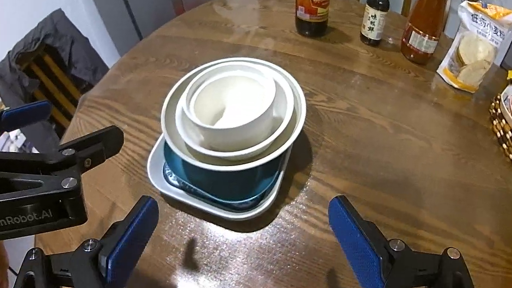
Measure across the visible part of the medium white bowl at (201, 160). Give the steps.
Actual size ≈ 13.8 cm
Edges: (161, 114), (305, 114)
Size in pixels = 305 - 161 = 144 px
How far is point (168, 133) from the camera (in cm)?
20.2
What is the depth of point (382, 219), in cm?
19.6
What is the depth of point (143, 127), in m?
0.304
